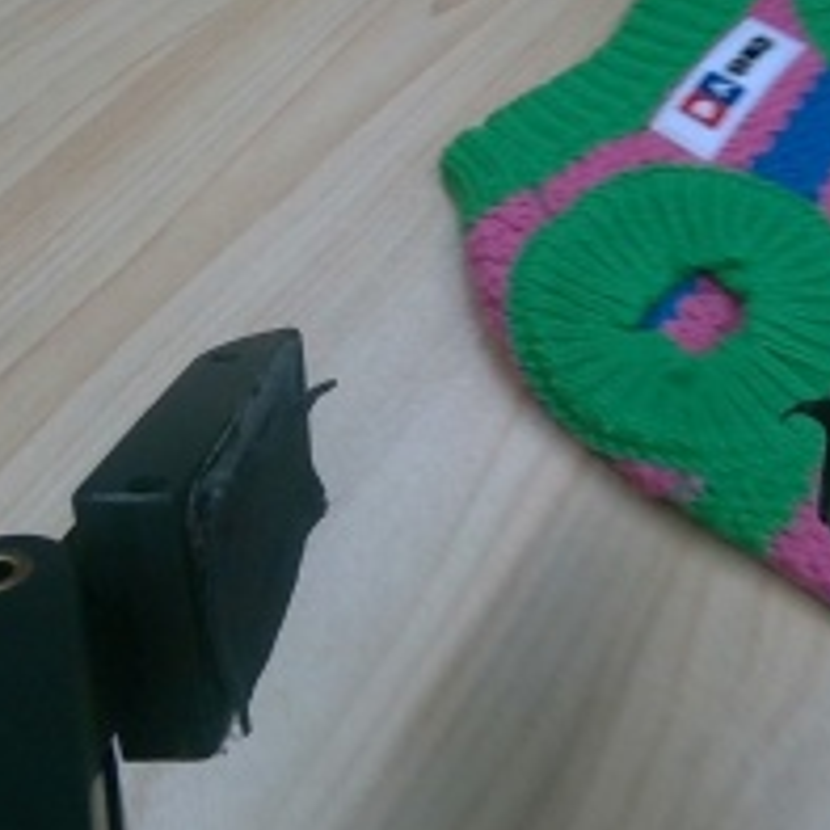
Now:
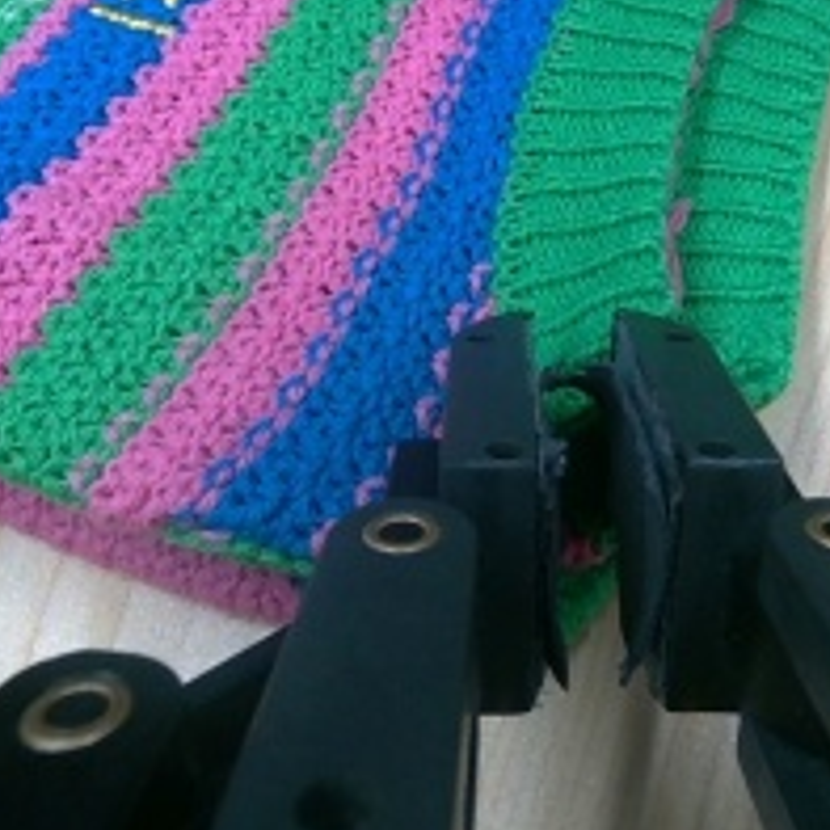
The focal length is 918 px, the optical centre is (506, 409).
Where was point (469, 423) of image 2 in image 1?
on the gripper
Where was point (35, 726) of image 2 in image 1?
on the gripper
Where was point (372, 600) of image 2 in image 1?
on the gripper
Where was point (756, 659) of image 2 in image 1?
on the gripper
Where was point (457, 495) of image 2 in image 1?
on the gripper
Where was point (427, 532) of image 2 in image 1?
on the gripper
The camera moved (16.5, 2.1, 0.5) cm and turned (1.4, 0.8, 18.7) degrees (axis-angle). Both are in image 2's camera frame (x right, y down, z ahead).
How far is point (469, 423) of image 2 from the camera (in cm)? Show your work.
Match in image 1: it moves with the camera, so can't triangulate
Depth by eye ≈ 8.2 cm
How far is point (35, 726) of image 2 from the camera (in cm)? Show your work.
Match in image 1: it moves with the camera, so can't triangulate
Depth by eye ≈ 5.8 cm
